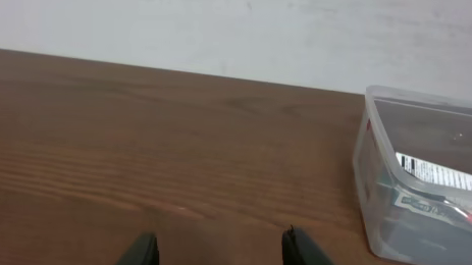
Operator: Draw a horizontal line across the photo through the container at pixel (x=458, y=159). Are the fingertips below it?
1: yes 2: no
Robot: 1
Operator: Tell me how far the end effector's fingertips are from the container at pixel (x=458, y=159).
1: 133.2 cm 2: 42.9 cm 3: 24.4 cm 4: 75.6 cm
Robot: 2
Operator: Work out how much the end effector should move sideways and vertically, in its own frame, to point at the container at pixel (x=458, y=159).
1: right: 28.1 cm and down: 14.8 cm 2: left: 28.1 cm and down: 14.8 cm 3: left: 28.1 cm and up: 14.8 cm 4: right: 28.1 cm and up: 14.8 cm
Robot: 1
